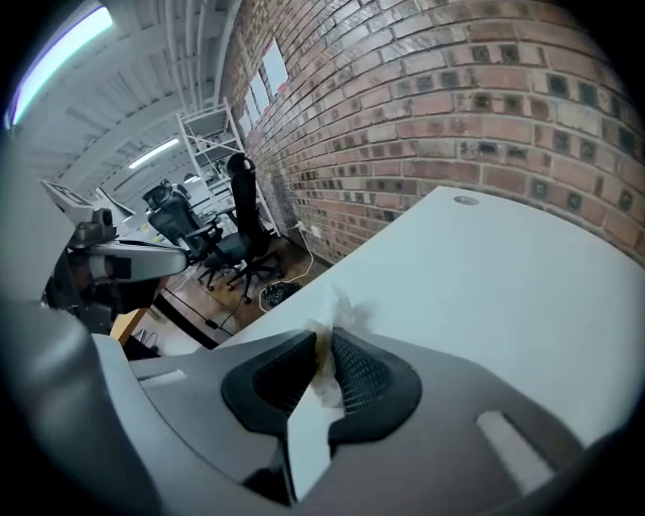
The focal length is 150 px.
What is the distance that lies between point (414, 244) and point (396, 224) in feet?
0.208

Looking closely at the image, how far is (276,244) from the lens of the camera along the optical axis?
205.4cm

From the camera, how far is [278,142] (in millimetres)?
906

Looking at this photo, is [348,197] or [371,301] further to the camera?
[348,197]

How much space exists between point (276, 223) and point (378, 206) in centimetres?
176.2

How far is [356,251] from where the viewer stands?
8.18 inches

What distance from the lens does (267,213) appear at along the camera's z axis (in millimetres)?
2045

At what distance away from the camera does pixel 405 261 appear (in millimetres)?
169

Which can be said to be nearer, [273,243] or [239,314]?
[239,314]

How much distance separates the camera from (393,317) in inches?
4.74

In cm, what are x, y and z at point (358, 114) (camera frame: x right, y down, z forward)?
(11.9, -48.8, 41.2)

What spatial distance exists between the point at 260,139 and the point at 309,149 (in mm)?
759

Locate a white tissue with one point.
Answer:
(338, 312)

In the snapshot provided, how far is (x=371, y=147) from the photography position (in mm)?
462

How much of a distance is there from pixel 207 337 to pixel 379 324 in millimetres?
1163

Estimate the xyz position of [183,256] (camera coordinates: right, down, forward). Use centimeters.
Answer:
(-14.7, 0.3, 12.6)

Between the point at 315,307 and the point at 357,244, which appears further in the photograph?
the point at 357,244

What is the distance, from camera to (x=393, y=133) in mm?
373
